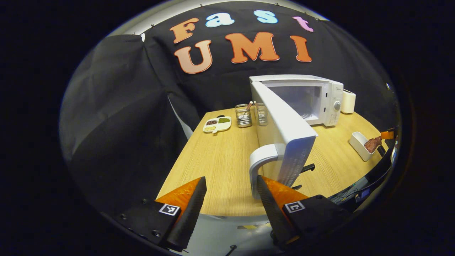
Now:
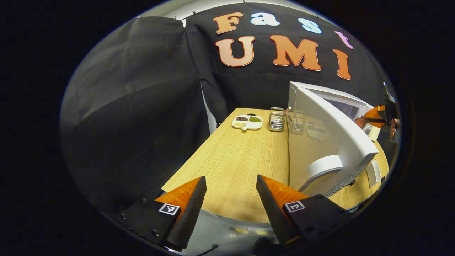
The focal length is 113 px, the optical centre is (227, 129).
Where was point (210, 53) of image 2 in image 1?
[172, 64]
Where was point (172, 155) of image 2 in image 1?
[159, 170]
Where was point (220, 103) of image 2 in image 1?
[191, 111]
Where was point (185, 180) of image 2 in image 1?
[171, 189]
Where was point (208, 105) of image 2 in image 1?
[179, 116]
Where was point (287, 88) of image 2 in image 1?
[248, 83]
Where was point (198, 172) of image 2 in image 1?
[181, 180]
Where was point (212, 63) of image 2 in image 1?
[175, 73]
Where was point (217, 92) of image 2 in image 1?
[184, 101]
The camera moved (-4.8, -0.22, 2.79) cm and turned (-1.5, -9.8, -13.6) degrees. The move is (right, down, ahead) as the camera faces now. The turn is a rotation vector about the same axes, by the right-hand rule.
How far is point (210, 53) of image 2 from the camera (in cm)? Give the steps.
In image 1: (172, 64)
Lens distortion: too large to triangulate
Depth ~ 77.2 cm
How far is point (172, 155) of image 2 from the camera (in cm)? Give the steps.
In image 1: (159, 170)
Lens distortion: too large to triangulate
Depth ~ 78.7 cm
